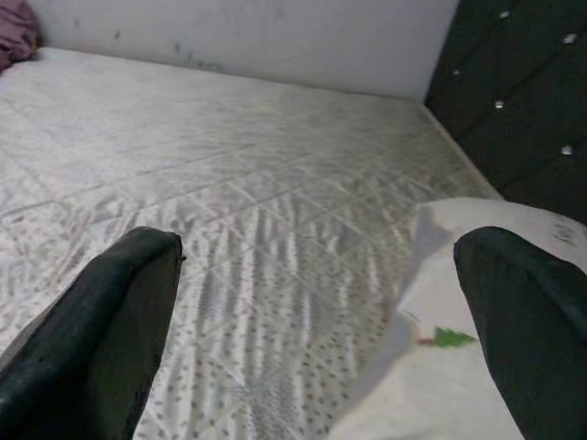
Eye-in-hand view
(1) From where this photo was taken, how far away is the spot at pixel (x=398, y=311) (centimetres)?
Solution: The spot at pixel (x=398, y=311) sits about 51.6 centimetres away.
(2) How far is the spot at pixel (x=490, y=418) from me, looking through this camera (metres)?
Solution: Close to 0.369 metres.
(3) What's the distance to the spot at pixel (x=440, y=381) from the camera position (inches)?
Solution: 15.8 inches, roughly.
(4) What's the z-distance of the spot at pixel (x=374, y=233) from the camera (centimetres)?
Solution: Around 79.2 centimetres.
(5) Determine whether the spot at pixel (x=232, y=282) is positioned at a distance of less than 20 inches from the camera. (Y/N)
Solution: N
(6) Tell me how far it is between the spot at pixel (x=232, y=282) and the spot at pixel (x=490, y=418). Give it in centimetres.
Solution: Straight line: 37.8 centimetres.
